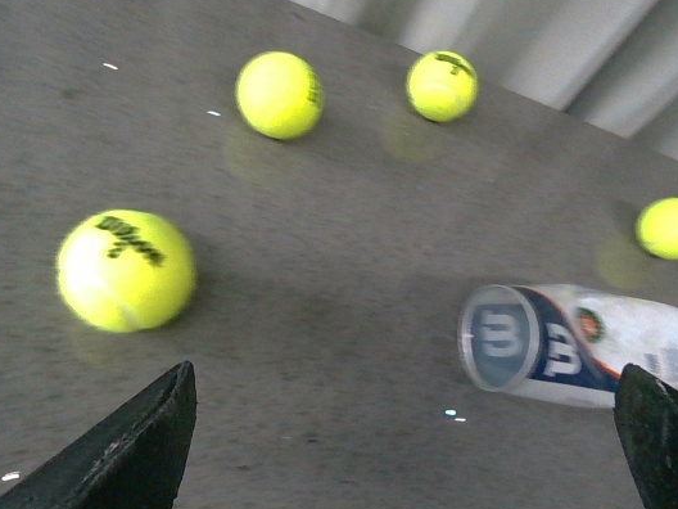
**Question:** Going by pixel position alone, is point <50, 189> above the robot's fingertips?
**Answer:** yes

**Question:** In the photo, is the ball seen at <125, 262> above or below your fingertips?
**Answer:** above

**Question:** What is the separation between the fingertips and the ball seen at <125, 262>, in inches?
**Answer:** 7.9 in

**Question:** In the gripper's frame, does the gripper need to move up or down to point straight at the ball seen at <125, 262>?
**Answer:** down

